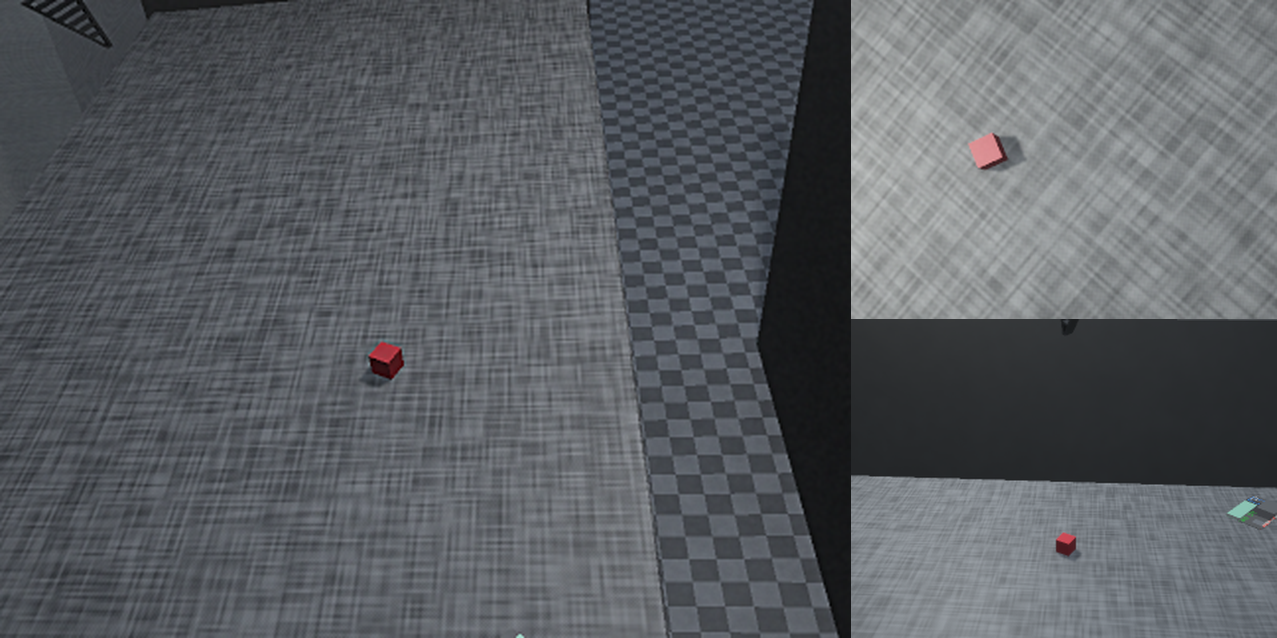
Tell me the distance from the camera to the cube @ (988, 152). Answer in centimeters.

41.4 cm or so.

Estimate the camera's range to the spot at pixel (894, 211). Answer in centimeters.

About 43.8 cm.

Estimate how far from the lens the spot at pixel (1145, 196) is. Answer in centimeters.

It's about 41.5 cm away.

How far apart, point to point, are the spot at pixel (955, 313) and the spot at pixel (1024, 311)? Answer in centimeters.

They're about 5.0 cm apart.

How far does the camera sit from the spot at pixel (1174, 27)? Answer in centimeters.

About 42.4 cm from the camera.

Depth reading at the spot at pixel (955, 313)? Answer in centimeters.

Looks like 42.5 cm.

